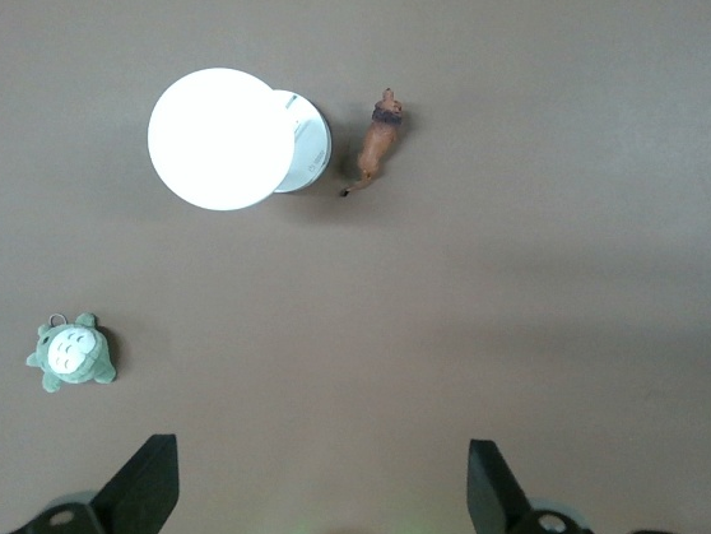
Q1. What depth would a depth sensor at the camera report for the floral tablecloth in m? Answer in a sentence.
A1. I don't see any floral tablecloth in this image.

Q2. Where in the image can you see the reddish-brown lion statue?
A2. [379, 148]

